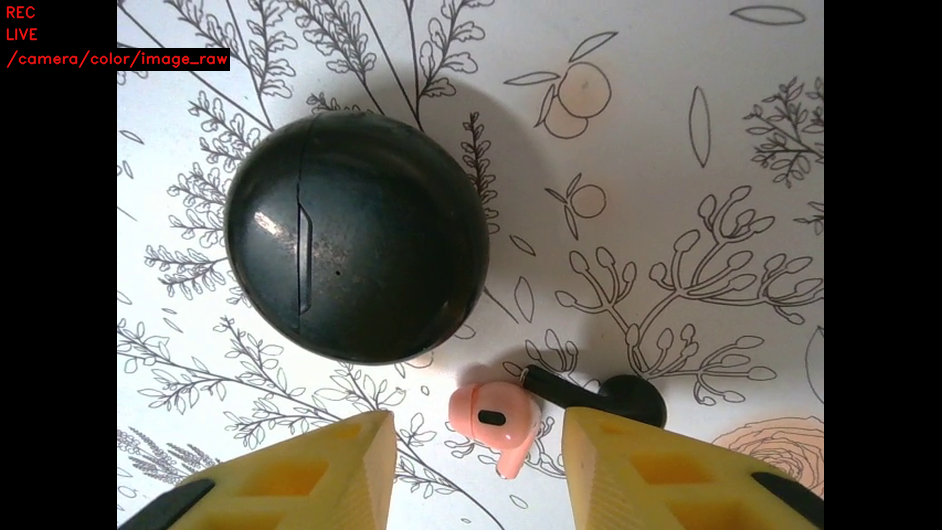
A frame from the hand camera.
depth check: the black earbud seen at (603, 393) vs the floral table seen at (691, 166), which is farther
black earbud
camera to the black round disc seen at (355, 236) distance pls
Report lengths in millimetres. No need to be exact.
72
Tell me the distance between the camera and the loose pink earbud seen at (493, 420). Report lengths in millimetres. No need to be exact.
98
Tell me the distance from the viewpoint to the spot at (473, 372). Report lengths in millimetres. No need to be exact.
107
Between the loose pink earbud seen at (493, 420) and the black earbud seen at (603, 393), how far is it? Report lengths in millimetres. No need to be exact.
27
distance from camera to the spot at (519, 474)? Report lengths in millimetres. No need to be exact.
121
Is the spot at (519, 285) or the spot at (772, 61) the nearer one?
spot at (772, 61)
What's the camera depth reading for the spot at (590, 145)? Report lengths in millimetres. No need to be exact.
80
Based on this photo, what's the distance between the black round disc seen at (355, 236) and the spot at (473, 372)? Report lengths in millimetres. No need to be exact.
51
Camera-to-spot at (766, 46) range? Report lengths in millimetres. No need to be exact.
70
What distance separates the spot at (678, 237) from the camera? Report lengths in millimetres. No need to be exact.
86
